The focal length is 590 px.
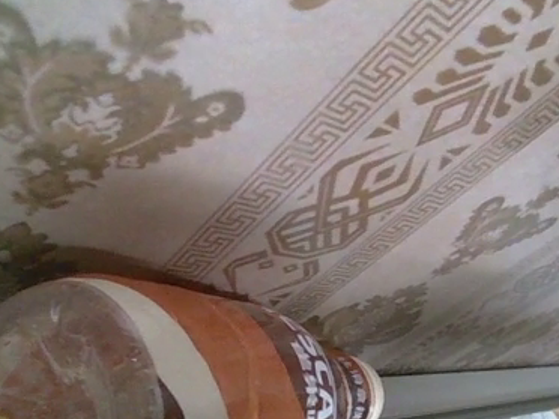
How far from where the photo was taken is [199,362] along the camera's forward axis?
11.0 cm

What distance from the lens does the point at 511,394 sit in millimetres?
341

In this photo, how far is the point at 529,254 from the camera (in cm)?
22.2

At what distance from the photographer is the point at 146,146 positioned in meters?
0.11

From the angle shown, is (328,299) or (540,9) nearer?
(540,9)

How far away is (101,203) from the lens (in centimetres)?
11.9

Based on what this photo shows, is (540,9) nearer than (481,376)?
Yes

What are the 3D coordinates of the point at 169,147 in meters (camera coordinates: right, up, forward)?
(-0.021, 0.012, 0.112)

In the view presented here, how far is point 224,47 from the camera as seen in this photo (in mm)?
96

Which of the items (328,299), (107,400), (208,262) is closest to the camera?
(107,400)

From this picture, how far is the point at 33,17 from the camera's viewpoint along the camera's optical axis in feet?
0.27

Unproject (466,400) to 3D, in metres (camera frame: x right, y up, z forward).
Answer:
(0.100, -0.102, 0.307)

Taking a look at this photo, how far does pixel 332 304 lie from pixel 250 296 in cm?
3.7

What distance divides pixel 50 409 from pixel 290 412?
0.169ft

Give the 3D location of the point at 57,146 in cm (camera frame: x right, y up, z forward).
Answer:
(-3.8, 1.1, 10.3)

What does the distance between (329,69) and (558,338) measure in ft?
1.08

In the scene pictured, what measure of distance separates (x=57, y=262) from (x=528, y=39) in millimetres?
110

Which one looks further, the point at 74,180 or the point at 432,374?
the point at 432,374

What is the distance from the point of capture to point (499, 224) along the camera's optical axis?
0.19 meters

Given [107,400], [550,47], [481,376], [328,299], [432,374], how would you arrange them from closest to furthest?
1. [107,400]
2. [550,47]
3. [328,299]
4. [432,374]
5. [481,376]

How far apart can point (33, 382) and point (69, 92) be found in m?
0.05

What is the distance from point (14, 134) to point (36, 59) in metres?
0.02

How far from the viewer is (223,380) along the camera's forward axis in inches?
4.44
